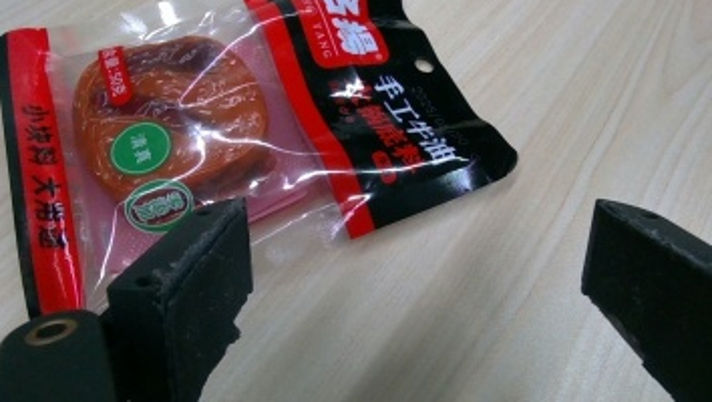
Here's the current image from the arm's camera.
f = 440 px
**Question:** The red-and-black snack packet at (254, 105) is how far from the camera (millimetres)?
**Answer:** 149 mm

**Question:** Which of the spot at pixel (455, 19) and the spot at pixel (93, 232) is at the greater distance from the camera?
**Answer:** the spot at pixel (455, 19)

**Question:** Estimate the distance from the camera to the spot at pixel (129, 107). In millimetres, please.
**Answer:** 146 mm

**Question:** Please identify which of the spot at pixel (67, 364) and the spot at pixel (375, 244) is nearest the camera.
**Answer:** the spot at pixel (67, 364)

